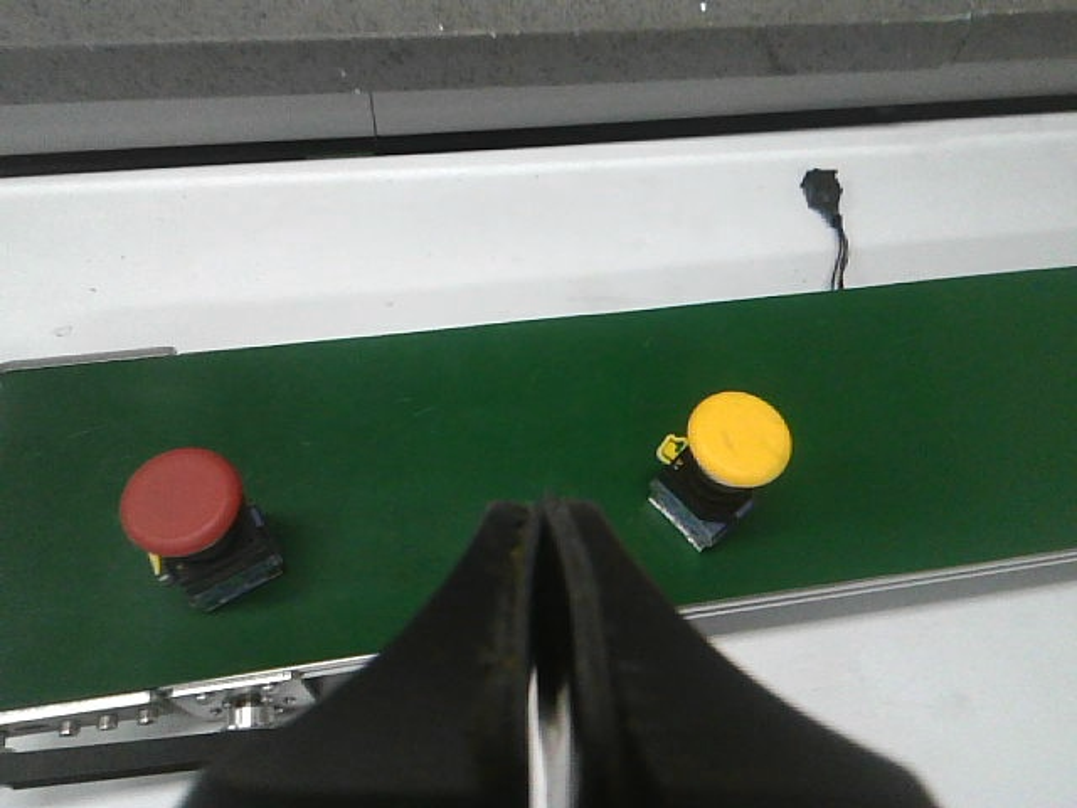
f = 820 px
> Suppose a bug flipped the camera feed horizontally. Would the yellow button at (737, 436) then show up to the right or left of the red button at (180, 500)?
left
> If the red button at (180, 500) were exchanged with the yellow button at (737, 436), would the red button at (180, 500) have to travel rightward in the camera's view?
yes
